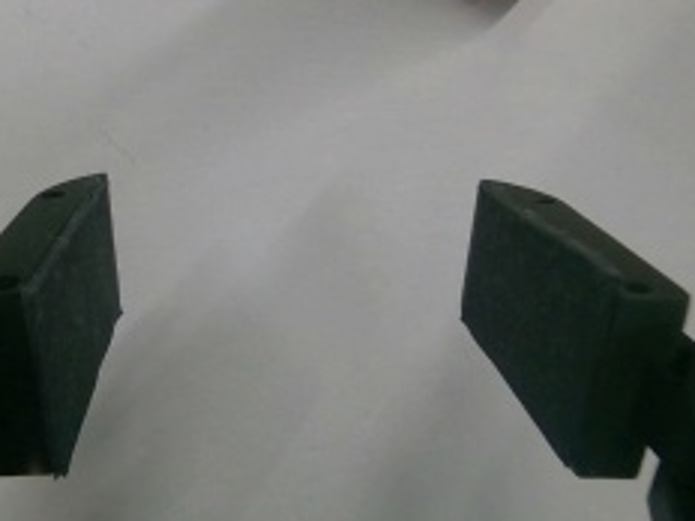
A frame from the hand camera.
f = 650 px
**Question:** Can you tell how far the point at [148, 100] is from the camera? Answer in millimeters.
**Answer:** 149 mm

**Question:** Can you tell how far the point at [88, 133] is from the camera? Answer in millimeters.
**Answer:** 141 mm

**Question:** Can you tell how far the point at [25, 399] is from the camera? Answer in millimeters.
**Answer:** 71 mm

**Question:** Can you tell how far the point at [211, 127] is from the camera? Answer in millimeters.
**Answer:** 149 mm

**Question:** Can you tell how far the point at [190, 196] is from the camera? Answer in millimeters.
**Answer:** 140 mm

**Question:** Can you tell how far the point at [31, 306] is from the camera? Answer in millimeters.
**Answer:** 68 mm

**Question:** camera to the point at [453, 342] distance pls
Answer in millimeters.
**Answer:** 139 mm

